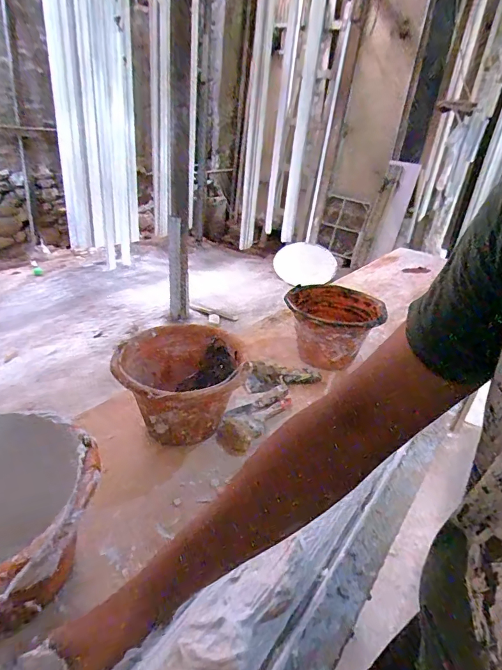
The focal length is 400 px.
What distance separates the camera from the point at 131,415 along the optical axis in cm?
83.1

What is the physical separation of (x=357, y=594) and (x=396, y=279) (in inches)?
56.12

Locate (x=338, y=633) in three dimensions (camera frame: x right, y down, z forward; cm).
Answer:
(11.2, 37.9, 50.5)

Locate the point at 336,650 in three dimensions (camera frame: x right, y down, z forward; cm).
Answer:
(10.6, 38.9, 49.0)

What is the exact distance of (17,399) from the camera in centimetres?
193.9

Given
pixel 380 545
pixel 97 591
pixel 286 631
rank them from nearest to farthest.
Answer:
pixel 286 631, pixel 97 591, pixel 380 545

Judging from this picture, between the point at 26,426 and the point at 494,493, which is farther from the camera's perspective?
the point at 26,426

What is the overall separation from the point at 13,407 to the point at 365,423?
1.979 m

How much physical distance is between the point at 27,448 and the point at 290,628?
0.403 metres

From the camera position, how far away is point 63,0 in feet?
4.464

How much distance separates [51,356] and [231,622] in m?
2.221

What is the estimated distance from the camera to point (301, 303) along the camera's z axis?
1.114m

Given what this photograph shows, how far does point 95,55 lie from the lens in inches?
80.24

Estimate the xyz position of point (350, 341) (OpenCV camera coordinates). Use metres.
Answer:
(0.251, 0.017, 1.006)

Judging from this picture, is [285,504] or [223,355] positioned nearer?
[285,504]

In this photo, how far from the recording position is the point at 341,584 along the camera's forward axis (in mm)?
556

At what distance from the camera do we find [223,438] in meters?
0.780

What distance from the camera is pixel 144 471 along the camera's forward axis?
69.7cm

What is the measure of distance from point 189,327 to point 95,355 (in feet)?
5.628

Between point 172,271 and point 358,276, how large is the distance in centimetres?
125.8

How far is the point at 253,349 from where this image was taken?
3.696 ft

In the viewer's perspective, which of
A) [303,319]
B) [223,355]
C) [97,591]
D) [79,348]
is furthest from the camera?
[79,348]

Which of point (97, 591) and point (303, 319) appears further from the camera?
point (303, 319)
